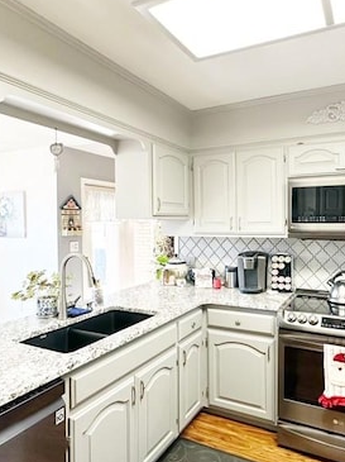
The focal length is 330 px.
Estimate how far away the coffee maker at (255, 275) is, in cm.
274.2
